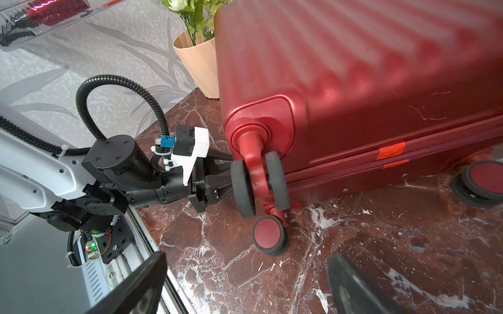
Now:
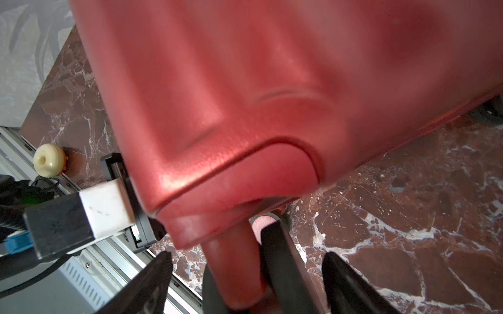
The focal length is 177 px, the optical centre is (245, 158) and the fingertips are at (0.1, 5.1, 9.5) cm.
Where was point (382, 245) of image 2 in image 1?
[411, 306]
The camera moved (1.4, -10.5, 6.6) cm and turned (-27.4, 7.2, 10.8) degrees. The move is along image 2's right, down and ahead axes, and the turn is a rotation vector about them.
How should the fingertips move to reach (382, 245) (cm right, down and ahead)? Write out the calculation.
Match in image 1: (411, 306)
Lens distortion: small
Without the rotation = (411, 306) rotated by (27.4, -7.2, -10.8) degrees = (360, 170)
Shift in y = 170 - 245 = -75 px
Pixels from centre = 170 - 158 = 12 px
Depth = (focal length * move down - pixels from centre * move ahead) / shift = (177 * (-10.5) - 12 * 6.6) / (-75) = (-1858.5 - 79.2) / (-75) = -1937.7 / (-75) = 25.8 cm
Right of the camera ≈ 20.0 cm
Down from the camera ≈ 11.9 cm
From the fingertips = (right, down, depth) - fingertips = (20.0, 11.9, 25.8) - (0.1, 5.1, 9.5) = (19.9, 6.8, 16.3) cm
Between the fingers? no
